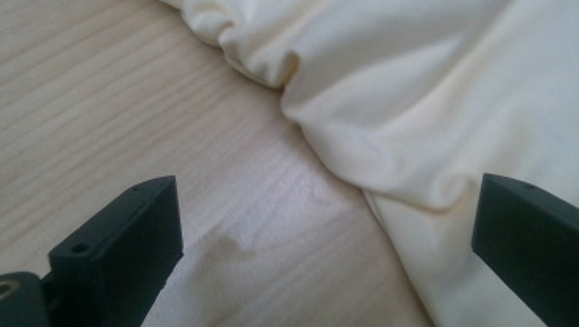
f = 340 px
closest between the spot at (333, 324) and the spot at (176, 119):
the spot at (333, 324)
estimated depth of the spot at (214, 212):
12.6cm
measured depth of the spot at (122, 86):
14.6cm
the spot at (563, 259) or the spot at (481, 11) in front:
the spot at (563, 259)
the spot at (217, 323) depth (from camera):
11.2cm
